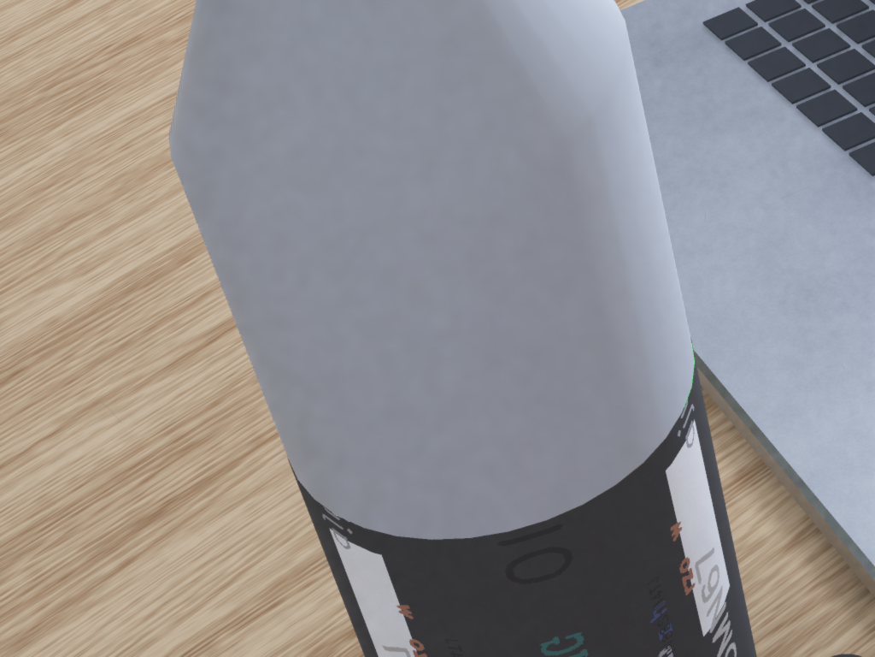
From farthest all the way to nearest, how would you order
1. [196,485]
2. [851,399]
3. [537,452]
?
[196,485], [851,399], [537,452]

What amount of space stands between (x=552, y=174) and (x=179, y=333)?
40.1 centimetres

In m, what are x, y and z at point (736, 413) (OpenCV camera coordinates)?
(0.091, 0.026, 0.607)

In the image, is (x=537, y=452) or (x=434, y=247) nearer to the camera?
(x=434, y=247)

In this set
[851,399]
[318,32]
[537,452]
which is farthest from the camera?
[851,399]

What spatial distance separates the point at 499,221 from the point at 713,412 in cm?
29.8

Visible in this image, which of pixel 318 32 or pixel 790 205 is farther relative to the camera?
pixel 790 205

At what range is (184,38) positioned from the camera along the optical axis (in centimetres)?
90.0

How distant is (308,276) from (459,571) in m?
0.075

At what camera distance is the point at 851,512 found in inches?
22.09

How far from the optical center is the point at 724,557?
0.429m

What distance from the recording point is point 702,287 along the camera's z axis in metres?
0.655

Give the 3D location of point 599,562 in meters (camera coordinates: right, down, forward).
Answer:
(0.032, 0.046, 0.393)

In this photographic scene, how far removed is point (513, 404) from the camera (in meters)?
0.363

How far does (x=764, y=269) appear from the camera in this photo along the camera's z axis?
2.147 ft

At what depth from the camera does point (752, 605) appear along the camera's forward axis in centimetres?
56.0

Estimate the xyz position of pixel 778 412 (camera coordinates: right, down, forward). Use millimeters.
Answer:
(103, 25, 600)

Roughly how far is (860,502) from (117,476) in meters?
0.252

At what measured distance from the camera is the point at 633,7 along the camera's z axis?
0.803 meters

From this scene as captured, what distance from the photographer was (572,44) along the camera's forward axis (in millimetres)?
345

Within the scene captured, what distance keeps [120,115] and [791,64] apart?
0.965ft

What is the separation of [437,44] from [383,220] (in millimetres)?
31

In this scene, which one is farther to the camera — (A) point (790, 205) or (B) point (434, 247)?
(A) point (790, 205)
